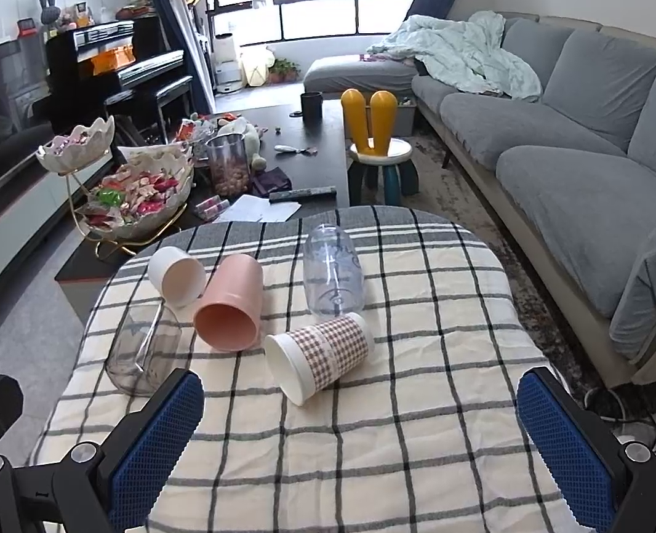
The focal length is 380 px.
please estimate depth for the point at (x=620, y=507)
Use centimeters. The camera is 4.3 centimeters from the point at (x=620, y=507).
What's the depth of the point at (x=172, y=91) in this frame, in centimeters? That's 257.0 centimeters.
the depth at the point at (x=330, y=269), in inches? 17.1 inches, roughly.
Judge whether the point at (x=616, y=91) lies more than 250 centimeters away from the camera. No.
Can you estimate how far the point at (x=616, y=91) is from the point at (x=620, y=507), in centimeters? 175.2 centimeters or so.
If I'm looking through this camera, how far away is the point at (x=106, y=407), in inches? Somewhere near 14.3 inches.
